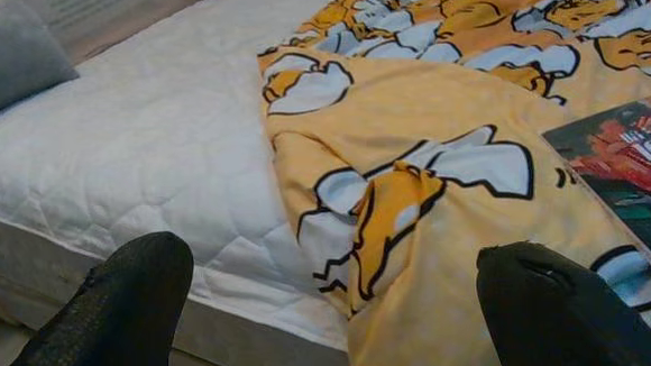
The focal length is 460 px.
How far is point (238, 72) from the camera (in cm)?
87.2
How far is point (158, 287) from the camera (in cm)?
8.4
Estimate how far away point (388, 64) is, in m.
0.62
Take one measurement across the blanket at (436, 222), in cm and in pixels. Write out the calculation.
True size: about 28.2 cm
Edges: (291, 222), (619, 222)
Size in pixels = 619 - 291 = 328 px
